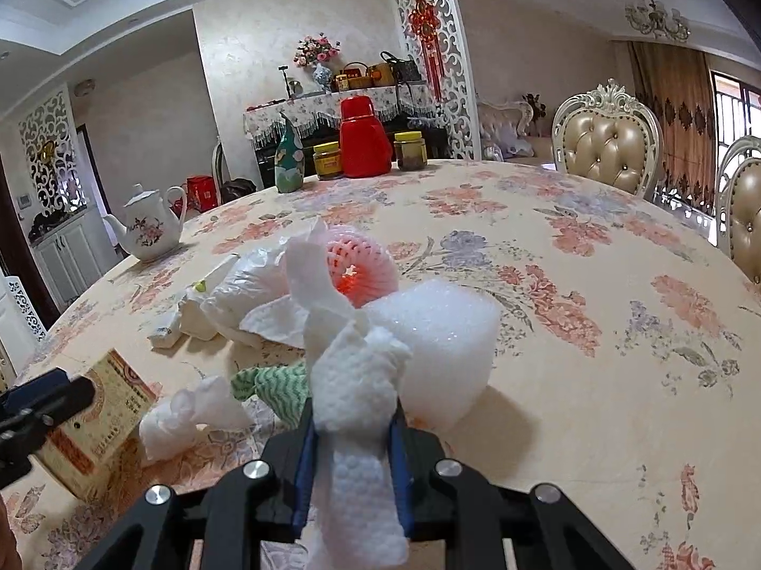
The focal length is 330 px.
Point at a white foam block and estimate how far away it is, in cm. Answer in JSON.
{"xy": [447, 324], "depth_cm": 15.8}
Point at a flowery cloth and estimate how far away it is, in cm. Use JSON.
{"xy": [634, 389], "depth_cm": 16.3}
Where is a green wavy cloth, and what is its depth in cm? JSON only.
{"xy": [281, 386], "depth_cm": 17.7}
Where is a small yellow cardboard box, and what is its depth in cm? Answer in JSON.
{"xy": [98, 439], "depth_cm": 14.4}
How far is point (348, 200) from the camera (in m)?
0.656
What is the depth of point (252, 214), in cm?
72.9
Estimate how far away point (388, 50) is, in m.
2.199
